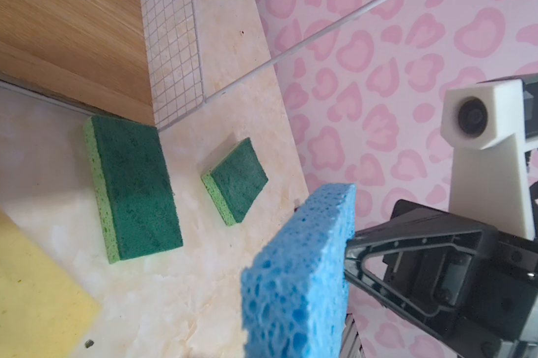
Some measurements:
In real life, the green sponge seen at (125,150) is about 12 centimeters long.
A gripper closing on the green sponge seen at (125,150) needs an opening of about 7 centimeters.
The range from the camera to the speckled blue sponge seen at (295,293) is 6 centimeters.
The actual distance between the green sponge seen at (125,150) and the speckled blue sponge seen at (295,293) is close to 26 centimeters.
